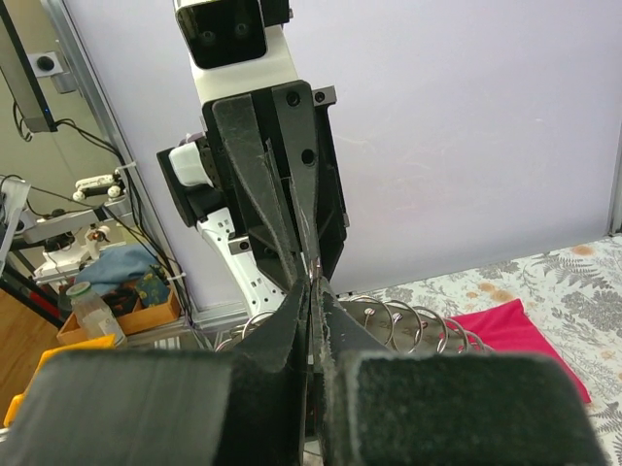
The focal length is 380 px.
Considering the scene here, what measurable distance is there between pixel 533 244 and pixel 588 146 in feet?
0.79

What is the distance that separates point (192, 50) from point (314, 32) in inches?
22.05

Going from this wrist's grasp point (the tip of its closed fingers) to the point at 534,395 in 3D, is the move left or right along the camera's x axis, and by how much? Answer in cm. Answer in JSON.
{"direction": "right", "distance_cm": 1.9}

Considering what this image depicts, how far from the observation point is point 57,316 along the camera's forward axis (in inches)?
62.19

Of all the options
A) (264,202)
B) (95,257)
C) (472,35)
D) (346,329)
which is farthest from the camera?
(95,257)

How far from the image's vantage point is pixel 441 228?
0.87 meters

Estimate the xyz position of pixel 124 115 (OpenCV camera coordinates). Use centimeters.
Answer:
(-35.7, -23.1, 71.2)

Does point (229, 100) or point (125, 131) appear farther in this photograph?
point (125, 131)

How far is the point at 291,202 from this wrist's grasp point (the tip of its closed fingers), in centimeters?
6.3

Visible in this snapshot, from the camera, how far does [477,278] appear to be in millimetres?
797

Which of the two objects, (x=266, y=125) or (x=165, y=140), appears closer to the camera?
(x=266, y=125)

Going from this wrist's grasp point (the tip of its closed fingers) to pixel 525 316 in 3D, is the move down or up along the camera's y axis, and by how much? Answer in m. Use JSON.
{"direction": "down", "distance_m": 0.118}

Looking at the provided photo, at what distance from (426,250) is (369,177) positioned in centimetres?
23.0

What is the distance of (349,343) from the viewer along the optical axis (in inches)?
3.27

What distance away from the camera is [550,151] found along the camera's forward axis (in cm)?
80.6

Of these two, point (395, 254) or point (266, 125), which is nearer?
point (266, 125)

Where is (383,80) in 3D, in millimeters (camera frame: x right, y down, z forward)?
(132, -301, 724)

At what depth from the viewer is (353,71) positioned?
28.08 inches

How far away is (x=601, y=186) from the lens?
848 millimetres

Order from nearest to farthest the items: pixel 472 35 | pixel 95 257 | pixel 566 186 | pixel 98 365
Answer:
pixel 98 365
pixel 472 35
pixel 566 186
pixel 95 257

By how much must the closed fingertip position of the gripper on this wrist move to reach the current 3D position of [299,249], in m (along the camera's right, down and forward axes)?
(-0.007, -0.012, 0.041)

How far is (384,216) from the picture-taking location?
84.7 centimetres

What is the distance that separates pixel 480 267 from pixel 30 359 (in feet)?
7.48

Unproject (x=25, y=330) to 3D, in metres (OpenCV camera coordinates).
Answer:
(-1.590, 0.514, 2.070)

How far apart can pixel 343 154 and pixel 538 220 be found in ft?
1.60

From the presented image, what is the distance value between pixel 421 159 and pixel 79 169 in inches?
85.13

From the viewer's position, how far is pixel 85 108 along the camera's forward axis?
2.332ft
